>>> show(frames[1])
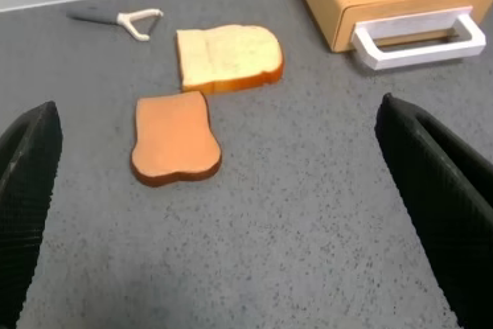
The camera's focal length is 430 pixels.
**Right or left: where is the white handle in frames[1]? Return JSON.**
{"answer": "right"}

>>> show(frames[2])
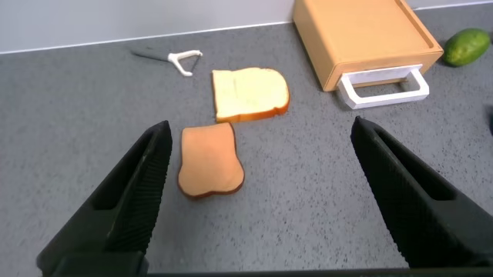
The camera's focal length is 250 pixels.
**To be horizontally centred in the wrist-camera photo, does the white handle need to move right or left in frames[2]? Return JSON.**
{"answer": "left"}

